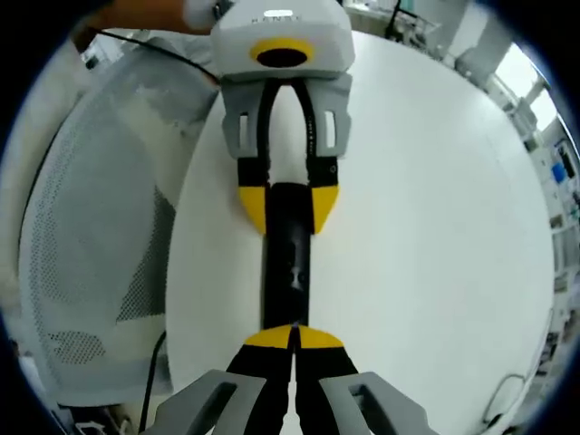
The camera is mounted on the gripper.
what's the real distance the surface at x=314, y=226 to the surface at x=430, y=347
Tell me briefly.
Looks like 19.3 cm.

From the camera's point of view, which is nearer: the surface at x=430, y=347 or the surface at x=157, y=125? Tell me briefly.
The surface at x=430, y=347 is closer.

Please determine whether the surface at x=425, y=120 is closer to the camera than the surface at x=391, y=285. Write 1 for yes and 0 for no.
0

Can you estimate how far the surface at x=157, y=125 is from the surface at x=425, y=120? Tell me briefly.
110.4 cm or so.

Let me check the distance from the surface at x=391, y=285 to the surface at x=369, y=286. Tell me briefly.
Straight line: 2.4 cm.

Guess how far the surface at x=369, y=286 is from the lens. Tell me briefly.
Maybe 16.3 cm.

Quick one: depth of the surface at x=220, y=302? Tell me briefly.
The camera is 15.8 cm from the surface at x=220, y=302.

